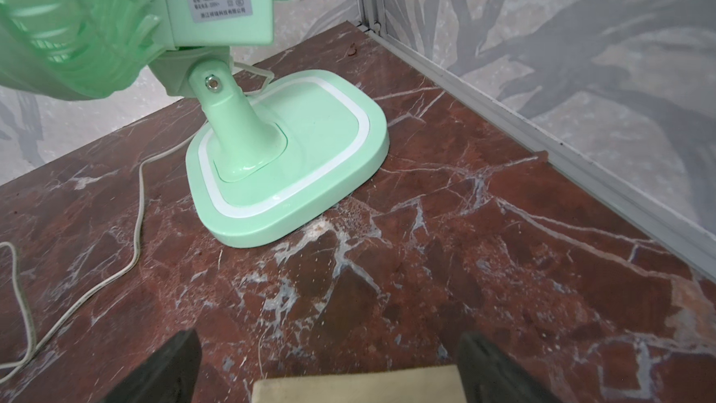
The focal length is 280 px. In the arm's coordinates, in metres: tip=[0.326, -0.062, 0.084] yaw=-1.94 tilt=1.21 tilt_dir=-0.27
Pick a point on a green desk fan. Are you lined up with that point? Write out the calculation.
Green desk fan: at (71, 2)
Where the gripper would land, going straight down: (362, 380)
Error right in the picture ≈ -0.074 m
Error up in the picture ≈ 0.091 m
Picture right, in the arm's axes = (cos(yaw), sin(yaw)) = (cos(-1.94), sin(-1.94)) = (-0.361, -0.933)
Picture up, in the arm's axes = (-sin(yaw), cos(yaw)) = (0.933, -0.361)
Move = error right × picture right + error up × picture up = -0.074 × (-0.361, -0.933) + 0.091 × (0.933, -0.361) = (0.112, 0.036) m
Goal = tip + move = (0.326, -0.062) + (0.112, 0.036) = (0.438, -0.026) m
Distance to move = √(0.112² + 0.036²) = 0.118 m
Lined up (within 0.02 m)? 0.118 ≥ 0.02, so no
